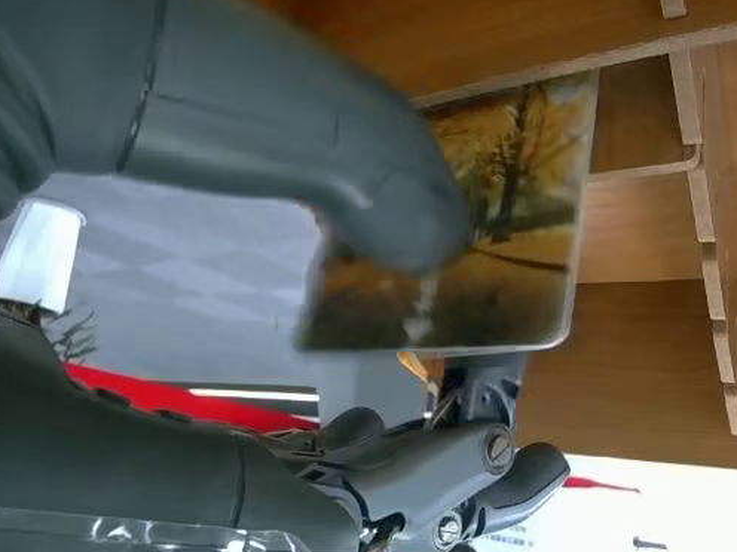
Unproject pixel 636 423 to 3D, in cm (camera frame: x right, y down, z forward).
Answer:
(8.7, 4.8, 19.8)

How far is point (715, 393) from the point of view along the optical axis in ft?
0.615

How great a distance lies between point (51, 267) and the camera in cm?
295.4

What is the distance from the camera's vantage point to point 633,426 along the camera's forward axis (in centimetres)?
19.8

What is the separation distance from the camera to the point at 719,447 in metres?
0.178

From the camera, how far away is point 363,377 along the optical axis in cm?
115.1

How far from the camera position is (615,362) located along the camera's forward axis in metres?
0.213

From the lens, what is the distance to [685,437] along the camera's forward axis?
0.611ft

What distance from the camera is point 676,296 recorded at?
212 mm

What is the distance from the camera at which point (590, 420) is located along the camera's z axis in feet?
0.681
